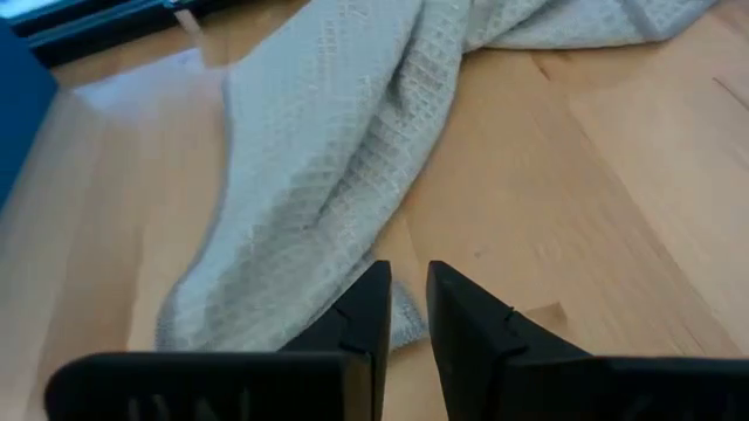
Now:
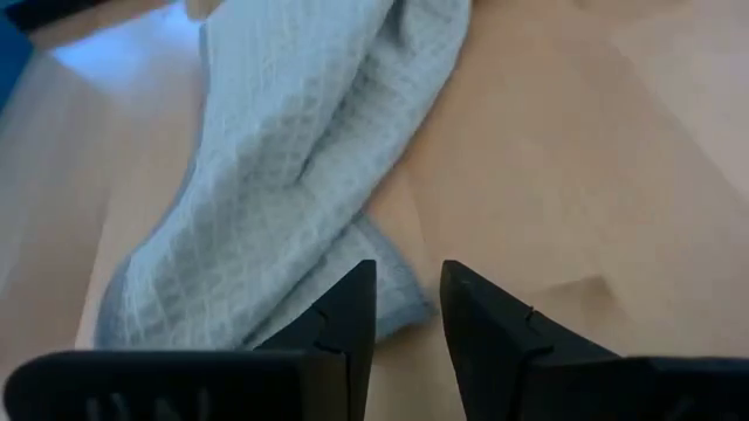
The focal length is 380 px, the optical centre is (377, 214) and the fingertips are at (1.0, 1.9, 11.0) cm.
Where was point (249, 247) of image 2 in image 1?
[279, 280]
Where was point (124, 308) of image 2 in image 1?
[176, 331]
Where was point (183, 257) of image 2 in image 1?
[228, 289]
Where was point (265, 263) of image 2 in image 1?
[292, 294]
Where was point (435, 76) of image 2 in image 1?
[428, 136]
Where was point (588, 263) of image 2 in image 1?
[547, 294]
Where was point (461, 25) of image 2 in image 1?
[449, 92]
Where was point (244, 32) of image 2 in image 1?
[261, 92]
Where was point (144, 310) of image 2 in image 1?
[194, 333]
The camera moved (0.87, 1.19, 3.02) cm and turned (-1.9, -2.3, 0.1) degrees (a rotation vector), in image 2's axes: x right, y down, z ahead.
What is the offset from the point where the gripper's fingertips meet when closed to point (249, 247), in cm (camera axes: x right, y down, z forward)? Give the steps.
Match in image 1: (279, 280)
Lens distortion: small
With the camera's turn undone = (279, 280) rotated by (1.9, 2.3, -0.1) degrees = (296, 267)
Shift in x = 296 - 249 = 47 px
Pixels from centre = 296 - 377 = -81 px
Depth = (focal length · move right - pixels from centre · move ahead) / shift = (380 · 0.87 - (-81) · 3.02) / 47 = (330.6 - (-244.62)) / 47 = 575.22 / 47 = 12.2 cm
Right of the camera = (x - centre x) · depth / focal length = (249 - 377) · 12.2 / 380 = -4.1 cm
Down from the camera = (y - centre y) · depth / focal length = (247 - 214) · 12.2 / 380 = 1.1 cm
From the fingertips = (right, down, depth) - fingertips = (-4.1, 1.1, 12.2) - (1.0, 1.9, 11.0) = (-5.1, -0.8, 1.2) cm
Between the fingers? no
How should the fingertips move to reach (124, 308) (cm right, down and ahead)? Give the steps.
Match in image 1: (176, 331)
Lens distortion: small
With the camera's turn undone = (176, 331) rotated by (1.9, 2.3, -0.1) degrees = (197, 315)
Shift in x = 197 - 124 = 73 px
Pixels from centre = 197 - 377 = -180 px
Depth = (focal length · move right - pixels from centre · move ahead) / shift = (380 · 0.87 - (-180) · 3.02) / 73 = (330.6 - (-543.6)) / 73 = 874.2 / 73 = 12.0 cm
Right of the camera = (x - centre x) · depth / focal length = (124 - 377) · 12.0 / 380 = -8.0 cm
Down from the camera = (y - centre y) · depth / focal length = (308 - 214) · 12.0 / 380 = 3.0 cm
From the fingertips = (right, down, depth) - fingertips = (-8.0, 3.0, 12.0) - (1.0, 1.9, 11.0) = (-9.0, 1.1, 1.0) cm
Between the fingers? no
